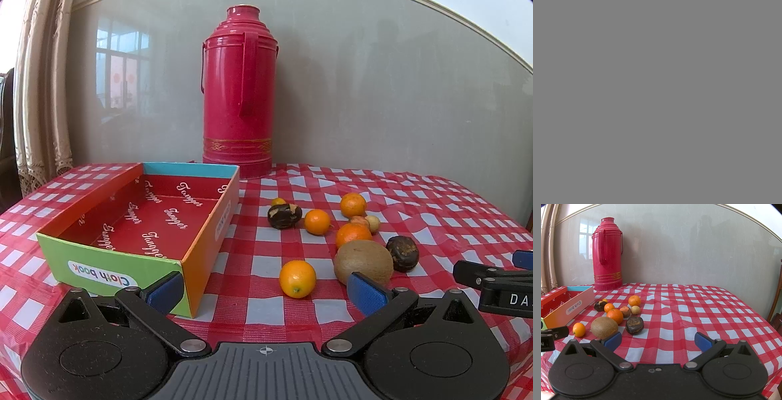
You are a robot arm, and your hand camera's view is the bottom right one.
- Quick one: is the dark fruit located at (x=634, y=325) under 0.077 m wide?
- Yes.
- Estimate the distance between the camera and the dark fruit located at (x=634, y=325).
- 0.228 m.
